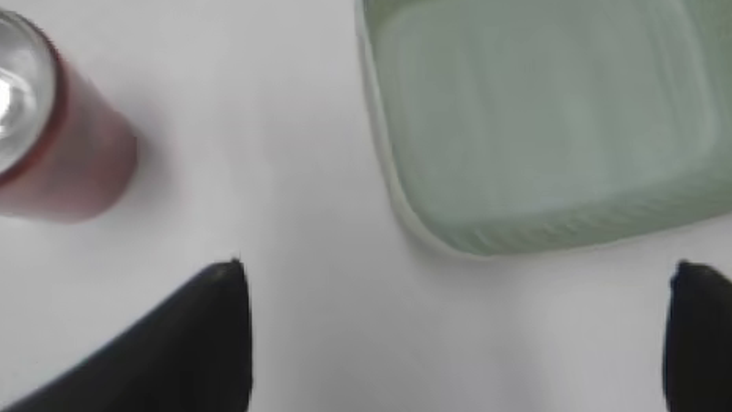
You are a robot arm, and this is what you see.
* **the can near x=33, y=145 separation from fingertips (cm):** 16.5
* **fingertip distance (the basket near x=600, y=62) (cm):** 26.7
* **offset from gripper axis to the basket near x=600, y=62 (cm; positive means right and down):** [7.1, 3.3]
